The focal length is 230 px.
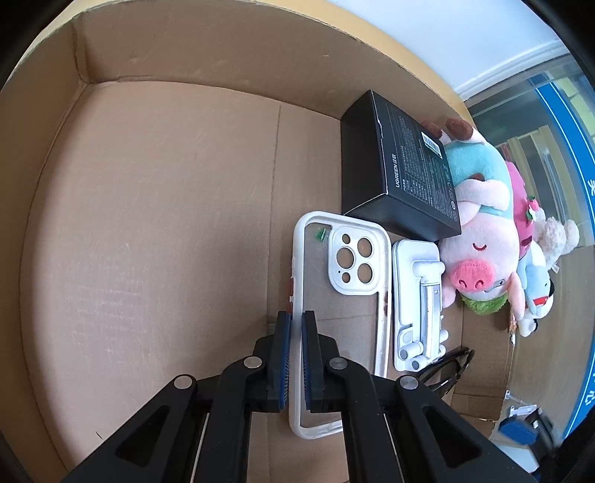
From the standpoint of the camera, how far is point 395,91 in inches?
5.63

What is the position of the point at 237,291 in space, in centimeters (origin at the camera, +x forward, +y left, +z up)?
(12.5, 3.3, -2.0)

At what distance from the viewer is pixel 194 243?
118 millimetres

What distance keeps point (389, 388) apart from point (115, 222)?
0.153 m

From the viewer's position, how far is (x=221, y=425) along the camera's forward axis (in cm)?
4.8

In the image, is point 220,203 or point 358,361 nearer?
point 220,203

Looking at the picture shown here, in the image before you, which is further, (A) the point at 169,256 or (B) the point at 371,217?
(B) the point at 371,217

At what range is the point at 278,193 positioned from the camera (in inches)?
5.67

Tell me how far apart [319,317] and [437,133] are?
0.209 meters

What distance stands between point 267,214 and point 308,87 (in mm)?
112

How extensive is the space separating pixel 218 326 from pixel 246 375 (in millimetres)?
54

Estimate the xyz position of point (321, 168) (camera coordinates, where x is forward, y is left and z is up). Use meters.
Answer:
(0.162, -0.018, 0.065)

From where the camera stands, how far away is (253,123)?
143 mm

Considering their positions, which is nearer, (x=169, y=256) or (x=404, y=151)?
(x=169, y=256)

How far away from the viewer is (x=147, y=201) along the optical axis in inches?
4.26

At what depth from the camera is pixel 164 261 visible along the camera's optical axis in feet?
0.359

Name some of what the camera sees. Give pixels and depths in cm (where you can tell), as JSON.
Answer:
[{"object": "box", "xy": [208, 62]}, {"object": "clear phone case", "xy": [345, 297]}, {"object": "white phone stand", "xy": [420, 308], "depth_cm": 16.3}, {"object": "black carton", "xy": [402, 178], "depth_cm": 13.0}, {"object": "plush pig", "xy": [479, 260], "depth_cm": 15.4}]

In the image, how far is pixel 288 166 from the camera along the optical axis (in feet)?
0.492
